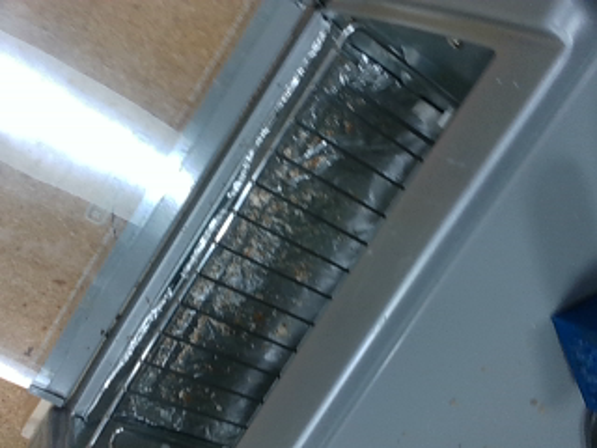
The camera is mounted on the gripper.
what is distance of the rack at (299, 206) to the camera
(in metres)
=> 0.361 metres
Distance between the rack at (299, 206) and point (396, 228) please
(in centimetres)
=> 16.9 centimetres
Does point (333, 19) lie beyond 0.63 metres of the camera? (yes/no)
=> No
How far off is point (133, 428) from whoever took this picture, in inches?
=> 12.8 inches
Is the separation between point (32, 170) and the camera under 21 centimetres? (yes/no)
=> No
